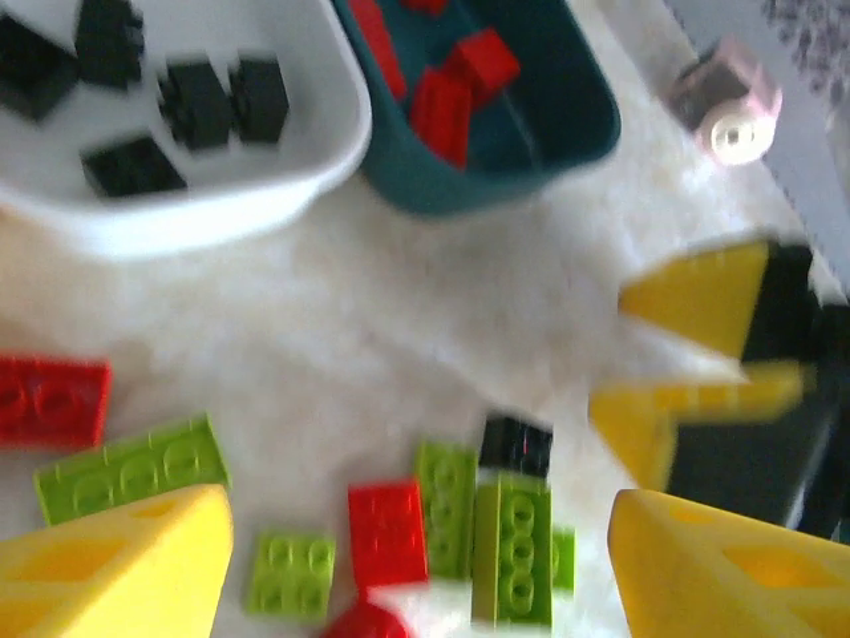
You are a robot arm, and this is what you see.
For the small lime brick at column 294, row 565 to get to the teal bin at column 553, row 122, it must be dragged across the image to the right.
Distance to the camera of the small lime brick at column 294, row 565, compared with the teal bin at column 553, row 122: closer.
Looking at the image, the teal bin at column 553, row 122 is positioned relative to the small lime brick at column 294, row 565 in this vertical direction: up.
